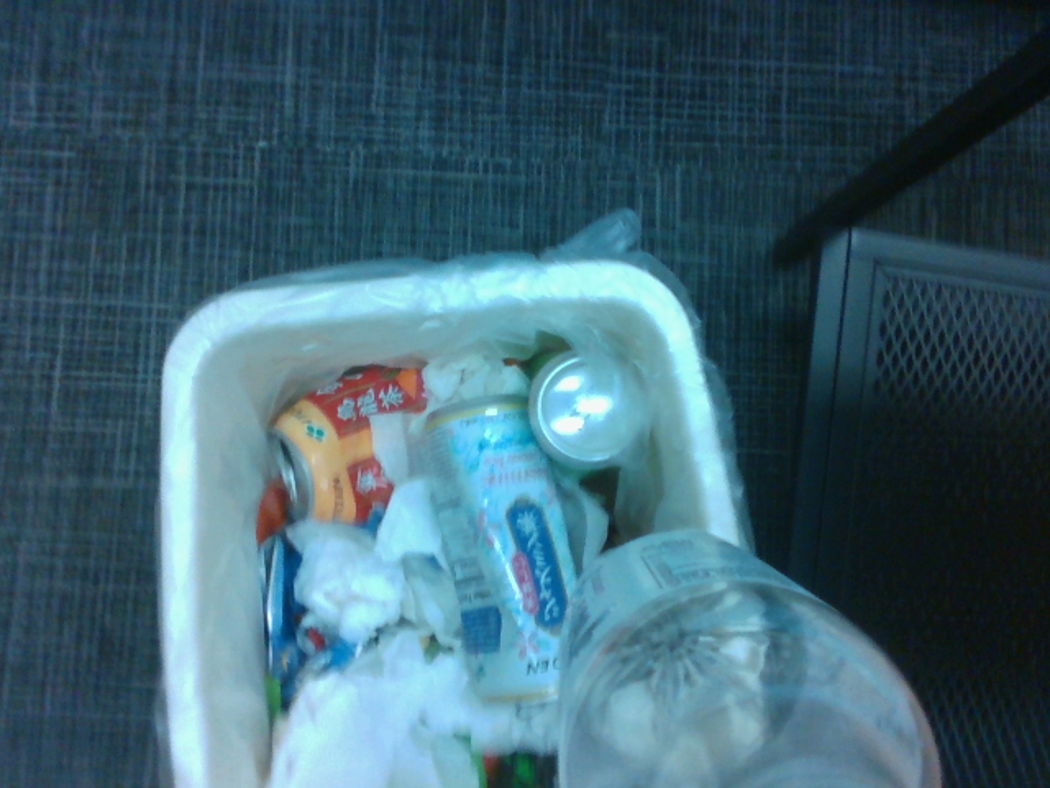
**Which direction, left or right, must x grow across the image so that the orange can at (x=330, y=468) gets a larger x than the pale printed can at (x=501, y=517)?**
Left.

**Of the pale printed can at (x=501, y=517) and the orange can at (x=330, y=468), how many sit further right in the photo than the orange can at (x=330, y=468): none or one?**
One.

